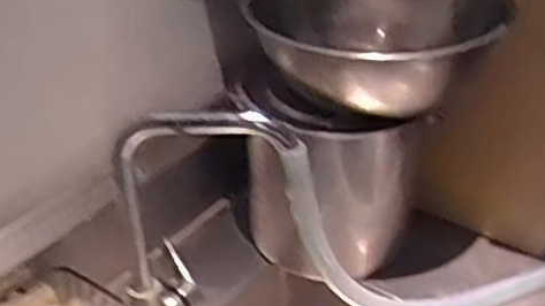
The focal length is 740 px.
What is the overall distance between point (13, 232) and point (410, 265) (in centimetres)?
58.3

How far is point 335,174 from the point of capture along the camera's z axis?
39.05 inches

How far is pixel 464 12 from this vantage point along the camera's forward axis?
0.949 meters

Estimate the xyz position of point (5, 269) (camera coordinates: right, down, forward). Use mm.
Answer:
(-331, 146, 920)

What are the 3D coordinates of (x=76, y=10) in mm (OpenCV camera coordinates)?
(-250, -181, 964)

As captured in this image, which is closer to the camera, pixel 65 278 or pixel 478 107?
pixel 65 278

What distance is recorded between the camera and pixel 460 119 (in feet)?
3.476

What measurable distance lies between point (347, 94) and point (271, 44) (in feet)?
0.374

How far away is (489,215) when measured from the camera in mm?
1119

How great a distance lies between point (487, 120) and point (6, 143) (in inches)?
25.70

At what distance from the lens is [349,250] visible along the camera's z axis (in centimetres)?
106.6

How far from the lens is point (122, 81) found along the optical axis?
105.4cm

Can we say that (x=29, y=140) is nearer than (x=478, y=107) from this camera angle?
Yes

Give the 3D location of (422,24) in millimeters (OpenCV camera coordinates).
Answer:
(200, -171, 985)

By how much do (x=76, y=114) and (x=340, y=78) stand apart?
351mm

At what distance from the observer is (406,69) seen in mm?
918

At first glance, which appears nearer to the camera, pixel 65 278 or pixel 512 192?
pixel 65 278

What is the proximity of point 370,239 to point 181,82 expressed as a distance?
1.245 feet

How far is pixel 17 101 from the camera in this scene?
92.2cm

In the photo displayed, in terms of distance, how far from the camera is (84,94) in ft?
3.246

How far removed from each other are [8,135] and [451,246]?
663 millimetres
